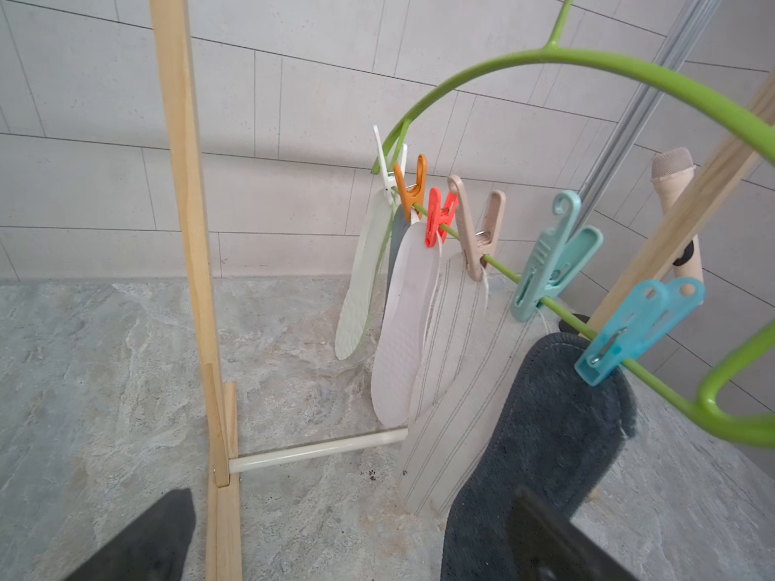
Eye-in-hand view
### I'm curious how wide the light blue peg is. Roughly is fine.
~23 millimetres

### Tell which is farther away: the grey felt insole at (552, 427) or the shoe insoles.
the shoe insoles

### If I'm looking through this camera, how far away is the light blue peg? Roughly is fine.
~151 millimetres

### Quick one: depth of the white insole at (403, 318)? Roughly is fine.
~337 millimetres

### How far apart are the shoe insoles at (454, 360) and the light blue peg at (634, 329) in real space, point to point? Roughly is fine.
~135 millimetres

